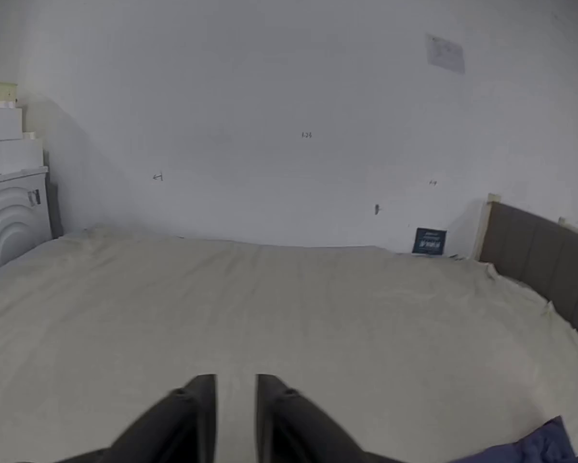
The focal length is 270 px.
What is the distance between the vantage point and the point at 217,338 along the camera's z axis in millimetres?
486

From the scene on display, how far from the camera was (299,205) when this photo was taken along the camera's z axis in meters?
1.177

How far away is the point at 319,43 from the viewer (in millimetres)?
1004

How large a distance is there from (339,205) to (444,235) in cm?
57.0

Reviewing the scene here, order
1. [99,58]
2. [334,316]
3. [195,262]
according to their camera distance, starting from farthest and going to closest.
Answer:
[99,58] > [195,262] > [334,316]

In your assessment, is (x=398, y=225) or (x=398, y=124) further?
(x=398, y=225)

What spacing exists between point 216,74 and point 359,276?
3.199 ft

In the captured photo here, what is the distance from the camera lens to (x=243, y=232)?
1.195 metres

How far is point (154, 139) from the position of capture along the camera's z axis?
42.25 inches

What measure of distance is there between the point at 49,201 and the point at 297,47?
148.7cm

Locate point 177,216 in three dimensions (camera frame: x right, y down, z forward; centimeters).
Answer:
(-50.4, -7.6, 116.4)

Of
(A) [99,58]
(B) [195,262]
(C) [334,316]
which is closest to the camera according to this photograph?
(C) [334,316]

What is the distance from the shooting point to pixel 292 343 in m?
0.502

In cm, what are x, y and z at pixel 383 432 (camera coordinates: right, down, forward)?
(15.6, 28.6, 31.8)

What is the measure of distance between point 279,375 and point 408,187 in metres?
1.044

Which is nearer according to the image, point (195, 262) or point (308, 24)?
point (195, 262)

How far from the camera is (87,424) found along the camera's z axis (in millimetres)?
236

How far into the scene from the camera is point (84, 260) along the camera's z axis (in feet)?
2.415

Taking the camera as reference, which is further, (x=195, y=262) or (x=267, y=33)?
(x=267, y=33)

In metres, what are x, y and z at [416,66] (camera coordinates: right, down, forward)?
(0.609, -0.748, 1.037)

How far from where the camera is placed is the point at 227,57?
3.291ft

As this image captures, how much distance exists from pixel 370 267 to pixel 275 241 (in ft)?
1.457

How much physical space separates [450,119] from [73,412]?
5.204 ft
